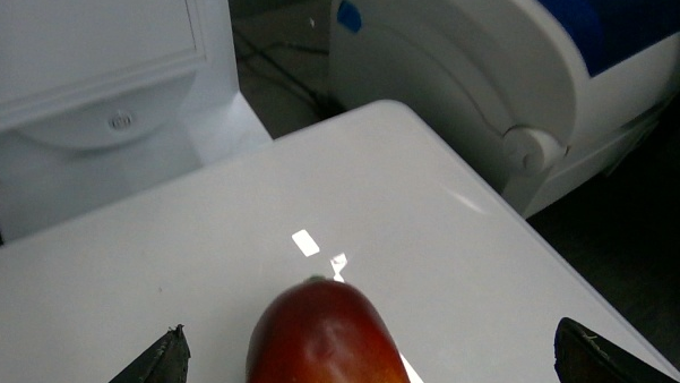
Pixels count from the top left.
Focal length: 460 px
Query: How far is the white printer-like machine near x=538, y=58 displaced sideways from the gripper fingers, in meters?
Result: right 0.104
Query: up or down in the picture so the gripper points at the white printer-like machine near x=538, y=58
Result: up
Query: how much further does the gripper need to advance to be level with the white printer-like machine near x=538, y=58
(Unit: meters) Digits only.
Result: 0.179
